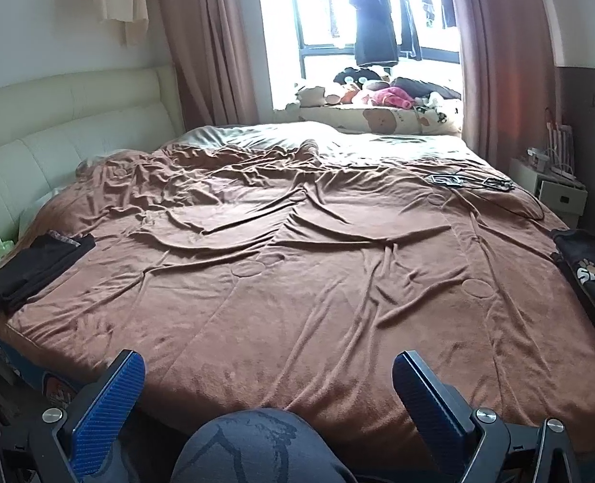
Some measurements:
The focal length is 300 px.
Could you tell me how far apart the brown blanket at (321, 290) and the spot at pixel (223, 26) really are in mm?
Answer: 1964 millimetres
Let me know the depth of the spot at pixel (211, 340). I need it in mm.
Answer: 285 millimetres
Is the spot at pixel (223, 26) farther from the camera than the brown blanket at (321, 290), or is it the other way around?
Answer: the spot at pixel (223, 26)
Is the spot at pixel (230, 74) further away from the camera than the spot at pixel (493, 261)? Return a boolean.
Answer: true
